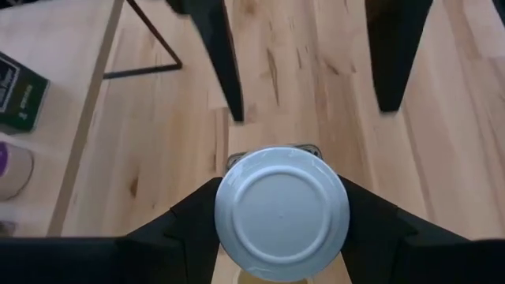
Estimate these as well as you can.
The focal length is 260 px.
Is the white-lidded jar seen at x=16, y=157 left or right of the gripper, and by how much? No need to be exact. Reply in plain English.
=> It comes to 20 cm to the left.
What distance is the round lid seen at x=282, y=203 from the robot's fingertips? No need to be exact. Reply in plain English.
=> Roughly 3 cm.
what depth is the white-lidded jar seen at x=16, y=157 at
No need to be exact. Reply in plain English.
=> Around 21 cm.
